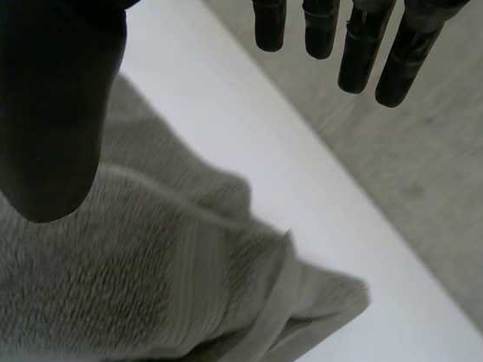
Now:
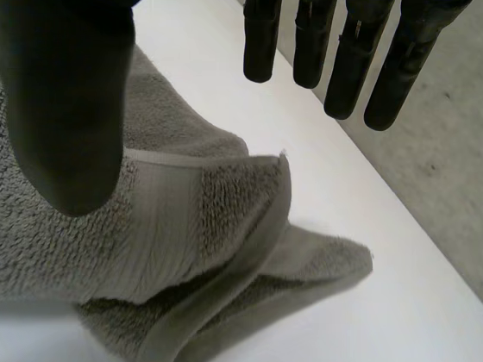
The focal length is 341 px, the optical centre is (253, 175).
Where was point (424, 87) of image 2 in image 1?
[407, 113]
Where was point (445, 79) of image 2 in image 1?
[426, 105]
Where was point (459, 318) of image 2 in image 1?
[449, 337]
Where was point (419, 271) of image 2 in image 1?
[410, 293]
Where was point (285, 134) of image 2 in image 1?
[277, 162]
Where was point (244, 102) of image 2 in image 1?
[236, 132]
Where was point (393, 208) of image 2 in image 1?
[382, 230]
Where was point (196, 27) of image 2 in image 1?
[184, 55]
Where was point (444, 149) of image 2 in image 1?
[428, 172]
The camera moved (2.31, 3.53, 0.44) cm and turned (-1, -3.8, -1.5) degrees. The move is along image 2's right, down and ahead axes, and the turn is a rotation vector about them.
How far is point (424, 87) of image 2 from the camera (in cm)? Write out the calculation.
In image 1: (407, 113)
Lens distortion: small
With the camera's turn undone = (407, 113) rotated by (1, 3.8, 1.5) degrees = (437, 109)
Shift in y = 109 - 87 = 22 px
Pixels from centre = 109 - 175 = -66 px
Depth = (focal length * move down - pixels from centre * move ahead) / shift = (341 * 3.53 - (-66) * 0.44) / 22 = (1203.73 - (-29.04)) / 22 = 1232.77 / 22 = 56.0 cm
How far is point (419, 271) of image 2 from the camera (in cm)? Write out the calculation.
In image 1: (410, 293)
Lens distortion: small
With the camera's turn undone = (410, 293) rotated by (1, 3.8, 1.5) degrees = (434, 295)
Shift in y = 295 - 271 = 24 px
Pixels from centre = 295 - 175 = 120 px
Depth = (focal length * move down - pixels from centre * move ahead) / shift = (341 * 3.53 - 120 * 0.44) / 24 = (1203.73 - 52.8) / 24 = 1150.93 / 24 = 48.0 cm
